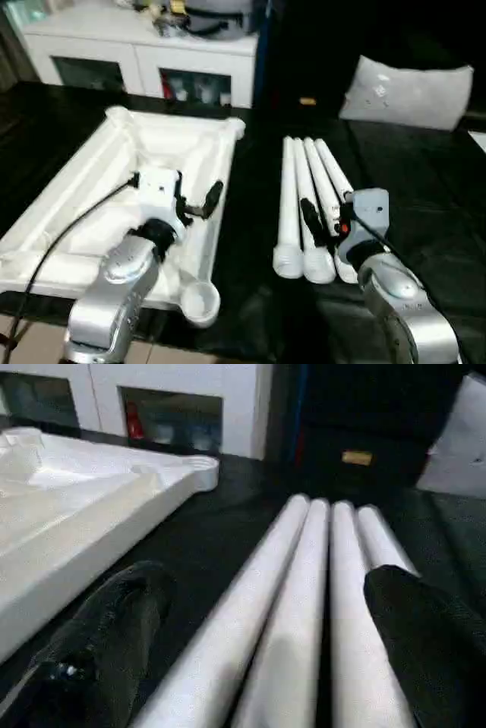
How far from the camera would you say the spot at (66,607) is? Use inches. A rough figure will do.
10

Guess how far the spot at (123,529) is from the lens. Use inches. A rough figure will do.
13

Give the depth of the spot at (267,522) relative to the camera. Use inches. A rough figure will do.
17

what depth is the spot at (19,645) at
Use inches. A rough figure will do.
9

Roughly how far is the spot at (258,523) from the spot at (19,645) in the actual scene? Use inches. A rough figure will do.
11

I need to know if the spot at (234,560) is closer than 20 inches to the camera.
yes

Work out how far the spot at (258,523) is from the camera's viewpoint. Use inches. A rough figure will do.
16

